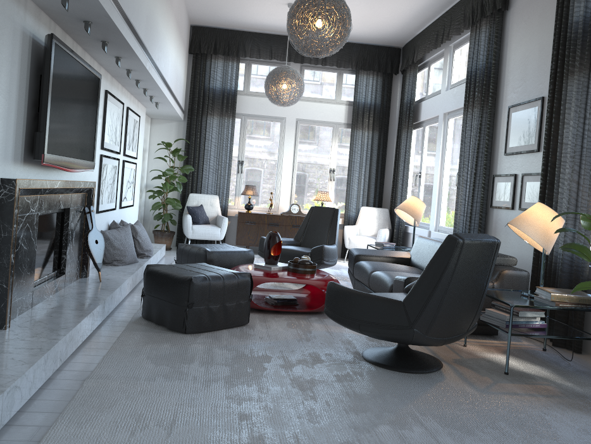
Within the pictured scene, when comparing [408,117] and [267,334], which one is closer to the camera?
[267,334]

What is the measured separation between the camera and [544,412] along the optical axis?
9.00 ft

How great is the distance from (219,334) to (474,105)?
12.5ft

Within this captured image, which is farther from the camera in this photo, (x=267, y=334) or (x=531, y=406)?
(x=267, y=334)

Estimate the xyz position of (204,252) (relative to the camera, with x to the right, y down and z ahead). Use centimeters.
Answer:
(-84, 28, 514)

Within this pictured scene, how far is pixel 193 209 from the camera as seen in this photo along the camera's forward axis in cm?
784

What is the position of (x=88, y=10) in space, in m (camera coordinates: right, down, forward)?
(-1.16, -1.19, 3.09)

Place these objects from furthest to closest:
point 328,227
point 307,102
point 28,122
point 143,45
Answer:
point 307,102
point 328,227
point 143,45
point 28,122

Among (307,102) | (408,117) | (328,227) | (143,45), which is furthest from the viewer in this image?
(307,102)

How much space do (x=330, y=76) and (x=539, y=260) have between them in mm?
5075

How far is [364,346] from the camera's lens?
365cm

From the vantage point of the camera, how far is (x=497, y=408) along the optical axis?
8.98ft

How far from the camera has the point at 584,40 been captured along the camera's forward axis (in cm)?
404

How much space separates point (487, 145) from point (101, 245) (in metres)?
3.75

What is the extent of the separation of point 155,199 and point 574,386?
647 centimetres

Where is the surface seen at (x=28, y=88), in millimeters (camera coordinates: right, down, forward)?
(-1477, -737, 3049)

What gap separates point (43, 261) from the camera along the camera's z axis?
3616 mm

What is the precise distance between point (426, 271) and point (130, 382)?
158cm

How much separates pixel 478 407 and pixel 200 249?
3093mm

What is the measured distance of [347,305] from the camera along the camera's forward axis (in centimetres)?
322

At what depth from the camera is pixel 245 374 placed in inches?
115

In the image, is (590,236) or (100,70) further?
(100,70)

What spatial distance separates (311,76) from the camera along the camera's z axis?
857cm
